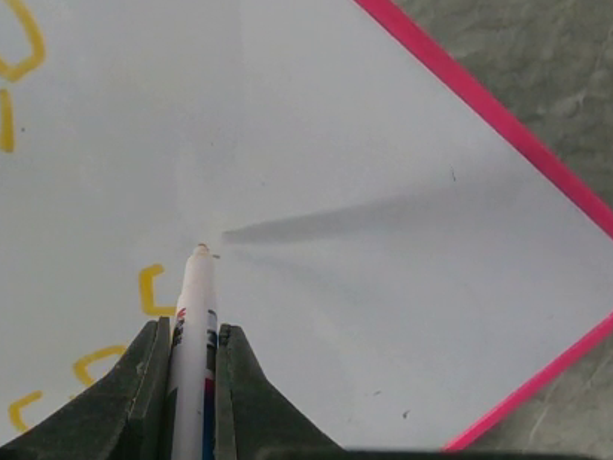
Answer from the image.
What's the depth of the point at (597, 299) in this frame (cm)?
About 22.5 centimeters.
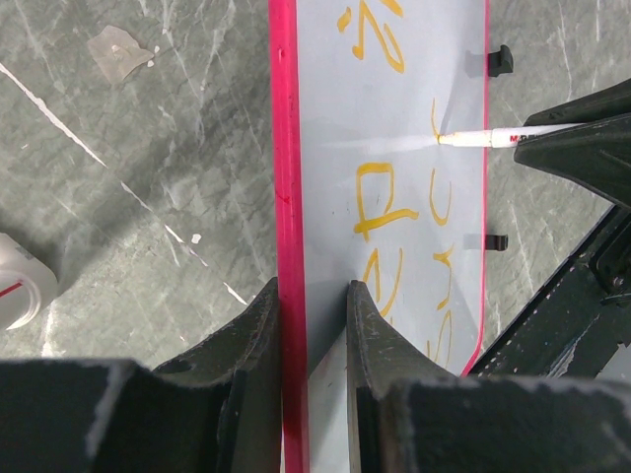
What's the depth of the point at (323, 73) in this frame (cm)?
About 12.9 centimeters.
